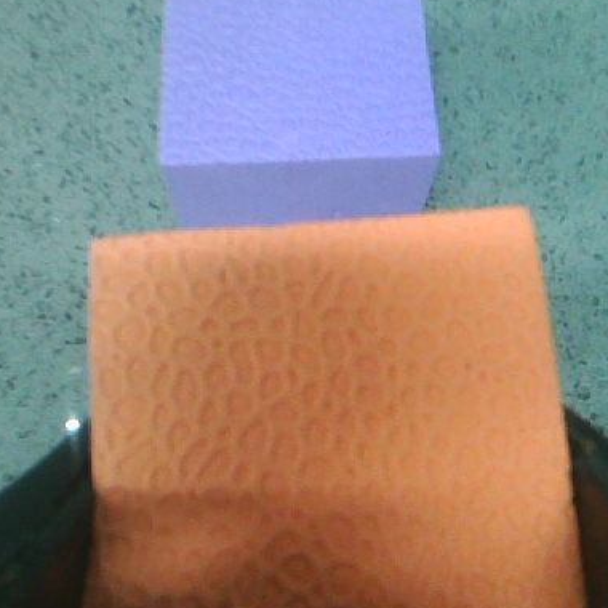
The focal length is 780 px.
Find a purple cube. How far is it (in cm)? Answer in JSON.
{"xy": [300, 119], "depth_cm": 16.7}
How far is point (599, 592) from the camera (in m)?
0.09
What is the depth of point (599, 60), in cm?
24.9
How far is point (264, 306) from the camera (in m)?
0.10
